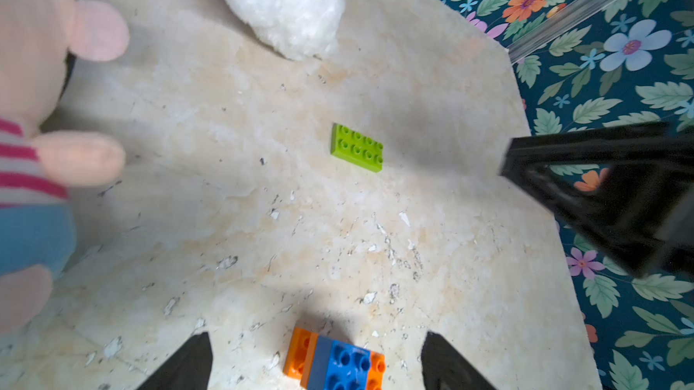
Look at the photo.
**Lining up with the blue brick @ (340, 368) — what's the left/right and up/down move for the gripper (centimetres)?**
1.2 cm right, 7.2 cm down

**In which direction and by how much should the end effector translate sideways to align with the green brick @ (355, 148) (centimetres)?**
3.7 cm right

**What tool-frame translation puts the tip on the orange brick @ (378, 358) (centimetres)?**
4.4 cm right, 10.0 cm down, 6.1 cm forward

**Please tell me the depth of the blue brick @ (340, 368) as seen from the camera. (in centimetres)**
16.0 cm

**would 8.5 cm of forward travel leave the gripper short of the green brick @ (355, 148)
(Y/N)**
Y

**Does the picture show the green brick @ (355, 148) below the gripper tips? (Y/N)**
N

